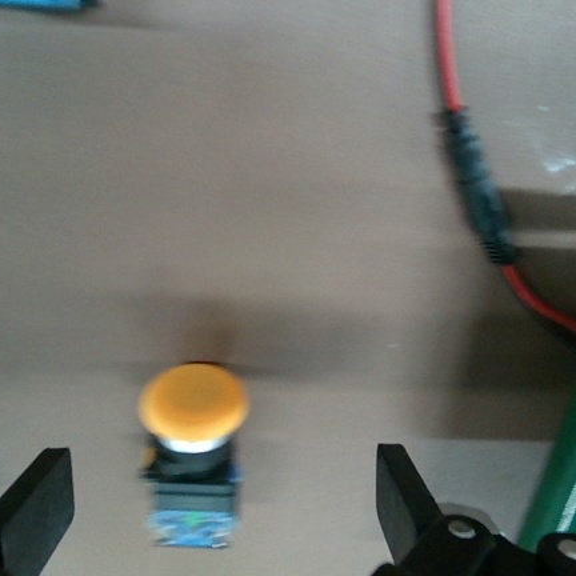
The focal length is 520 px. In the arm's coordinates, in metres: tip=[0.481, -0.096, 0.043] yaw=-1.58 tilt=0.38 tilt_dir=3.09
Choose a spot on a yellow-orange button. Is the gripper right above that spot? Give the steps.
Yellow-orange button: pixel (192, 450)
Spot straight below the gripper: (236, 354)
Error right in the image ≈ -0.016 m
Error up in the image ≈ -0.021 m
Image right, in the arm's axes = (cos(yaw), sin(yaw)) = (cos(-1.58), sin(-1.58)) = (-0.009, -1.000)
Image up, in the arm's axes = (-sin(yaw), cos(yaw)) = (1.000, -0.009)
Move = error right * image right + error up * image up = -0.016 * (-0.009, -1.000) + (-0.021) * (1.000, -0.009) = (-0.021, 0.016) m
Goal = tip + move = (0.481, -0.096) + (-0.021, 0.016) = (0.460, -0.080) m
Length of the move = sqrt((-0.021)^2 + 0.016^2) = 0.026 m
Lined up (within 0.02 m)? 0.026 >= 0.02, so no
